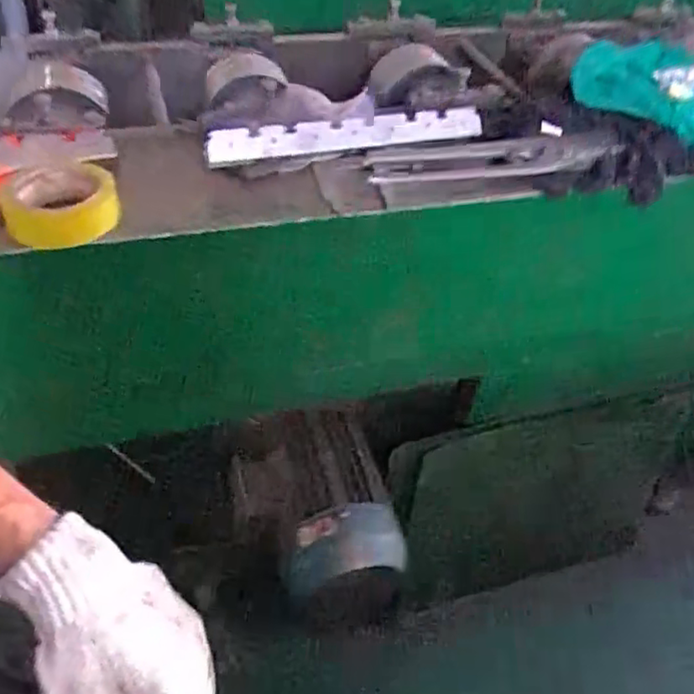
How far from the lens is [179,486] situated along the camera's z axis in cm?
99.9

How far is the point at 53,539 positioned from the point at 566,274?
76.7cm

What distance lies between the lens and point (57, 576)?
35.5 cm

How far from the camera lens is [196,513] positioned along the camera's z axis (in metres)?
1.019

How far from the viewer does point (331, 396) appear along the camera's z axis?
97.5 centimetres

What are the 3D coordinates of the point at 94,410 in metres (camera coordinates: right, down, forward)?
(-0.348, 0.088, 0.885)

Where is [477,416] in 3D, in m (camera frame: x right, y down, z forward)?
(0.218, 0.115, 1.111)

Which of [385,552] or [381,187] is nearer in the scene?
[381,187]

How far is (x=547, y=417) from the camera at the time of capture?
1.150 metres

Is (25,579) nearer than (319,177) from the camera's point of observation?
Yes

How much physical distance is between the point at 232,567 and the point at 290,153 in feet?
2.195

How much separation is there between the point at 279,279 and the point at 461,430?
495 millimetres

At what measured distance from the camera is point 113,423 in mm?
905

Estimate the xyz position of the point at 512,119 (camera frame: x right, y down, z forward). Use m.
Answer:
(0.223, -0.308, 0.870)

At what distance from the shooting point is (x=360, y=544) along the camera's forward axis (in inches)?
37.70

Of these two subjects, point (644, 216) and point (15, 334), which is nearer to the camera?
point (15, 334)

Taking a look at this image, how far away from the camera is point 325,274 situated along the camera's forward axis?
2.624 feet

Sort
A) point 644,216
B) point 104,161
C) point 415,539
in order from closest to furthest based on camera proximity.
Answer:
point 104,161
point 644,216
point 415,539

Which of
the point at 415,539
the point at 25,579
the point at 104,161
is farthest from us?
the point at 415,539

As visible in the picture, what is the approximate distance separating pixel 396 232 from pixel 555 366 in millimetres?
449

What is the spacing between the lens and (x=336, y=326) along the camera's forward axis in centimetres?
87.1

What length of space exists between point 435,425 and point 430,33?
67.2cm

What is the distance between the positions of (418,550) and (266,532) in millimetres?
356
